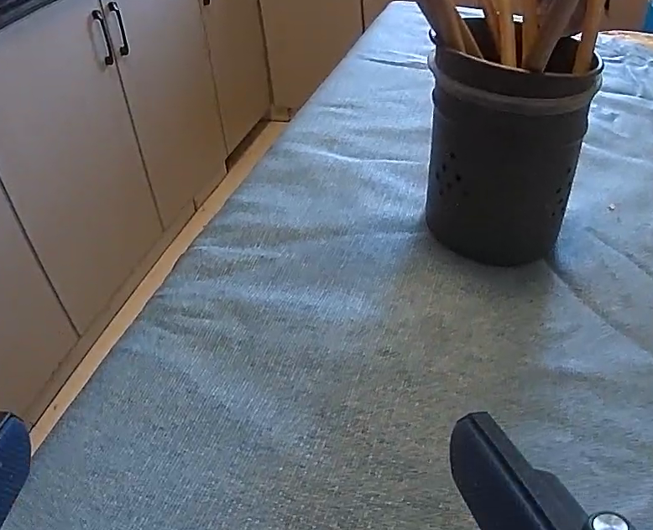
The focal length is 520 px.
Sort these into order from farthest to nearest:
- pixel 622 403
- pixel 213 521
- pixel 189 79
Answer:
pixel 189 79 > pixel 622 403 > pixel 213 521

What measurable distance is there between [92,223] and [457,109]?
1000 mm

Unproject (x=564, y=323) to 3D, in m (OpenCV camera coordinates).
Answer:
(0.110, 0.026, 0.219)

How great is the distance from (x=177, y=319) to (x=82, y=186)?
2.943 ft

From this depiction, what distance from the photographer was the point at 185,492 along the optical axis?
0.162m

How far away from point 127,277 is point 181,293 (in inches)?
41.88

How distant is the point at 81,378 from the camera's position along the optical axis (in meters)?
1.041

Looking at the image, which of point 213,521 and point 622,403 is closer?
point 213,521

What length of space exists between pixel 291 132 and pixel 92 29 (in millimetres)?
811

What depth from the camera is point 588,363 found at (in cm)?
20.1

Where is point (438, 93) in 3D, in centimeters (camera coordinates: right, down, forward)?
(5.1, -7.5, 21.5)

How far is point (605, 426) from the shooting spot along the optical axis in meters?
0.178

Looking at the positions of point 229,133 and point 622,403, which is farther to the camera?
point 229,133

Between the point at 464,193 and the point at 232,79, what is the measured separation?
4.748ft

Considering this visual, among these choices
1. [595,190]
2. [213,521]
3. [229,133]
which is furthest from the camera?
[229,133]

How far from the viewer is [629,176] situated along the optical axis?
30.8cm

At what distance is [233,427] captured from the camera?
0.183 meters

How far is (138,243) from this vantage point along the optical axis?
1.229 m

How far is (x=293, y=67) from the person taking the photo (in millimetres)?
1718

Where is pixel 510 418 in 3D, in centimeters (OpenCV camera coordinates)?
(7.2, 5.8, 18.4)

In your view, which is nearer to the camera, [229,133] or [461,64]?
[461,64]

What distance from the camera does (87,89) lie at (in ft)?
3.044
